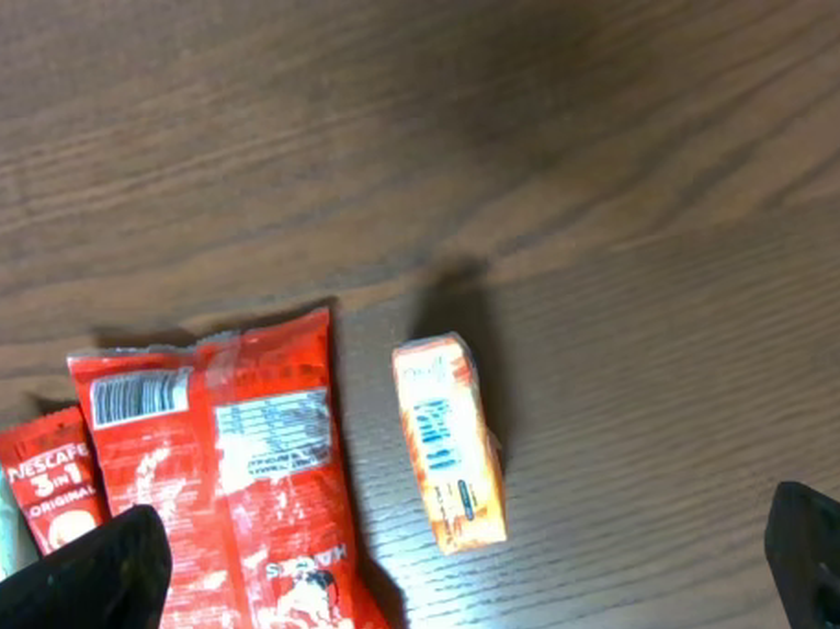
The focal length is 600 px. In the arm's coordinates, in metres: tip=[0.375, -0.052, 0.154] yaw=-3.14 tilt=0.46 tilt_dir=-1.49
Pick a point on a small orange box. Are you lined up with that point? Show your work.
Small orange box: pixel (443, 422)
Going straight down, the gripper lands at: (465, 438)
Gap right in the picture: about -0.008 m
Gap up in the picture: about 0.006 m
Picture right, in the arm's axes = (cos(yaw), sin(yaw)) = (cos(-3.14), sin(-3.14)) = (-1.000, -0.002)
Picture up, in the arm's axes = (-sin(yaw), cos(yaw)) = (0.002, -1.000)
Move = gap right * picture right + gap up * picture up = -0.008 * (-1.000, -0.002) + 0.006 * (0.002, -1.000) = (0.008, -0.006) m
Goal = tip + move = (0.375, -0.052) + (0.008, -0.006) = (0.383, -0.058) m
Distance to move = sqrt(0.008^2 + (-0.006)^2) = 0.010 m
Lined up (within 0.02 m)? 0.010 < 0.02, so yes
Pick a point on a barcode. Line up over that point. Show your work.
Barcode: pixel (133, 396)
Going straight down, the gripper lands at: (465, 438)
Gap right in the picture: about -0.134 m
Gap up in the picture: about 0.011 m
Picture right, in the arm's axes = (cos(yaw), sin(yaw)) = (cos(-3.14), sin(-3.14)) = (-1.000, -0.002)
Picture up, in the arm's axes = (-sin(yaw), cos(yaw)) = (0.002, -1.000)
Move = gap right * picture right + gap up * picture up = -0.134 * (-1.000, -0.002) + 0.011 * (0.002, -1.000) = (0.134, -0.011) m
Goal = tip + move = (0.375, -0.052) + (0.134, -0.011) = (0.509, -0.063) m
Distance to move = sqrt(0.134^2 + (-0.011)^2) = 0.134 m
Lined up already (within 0.02 m)? 0.134 >= 0.02, so no
